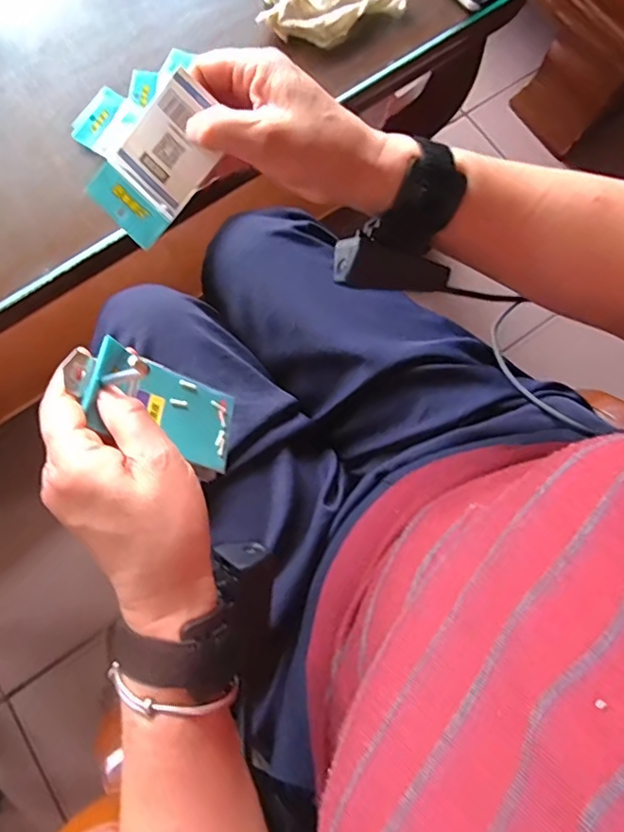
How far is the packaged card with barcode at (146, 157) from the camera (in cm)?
34.3
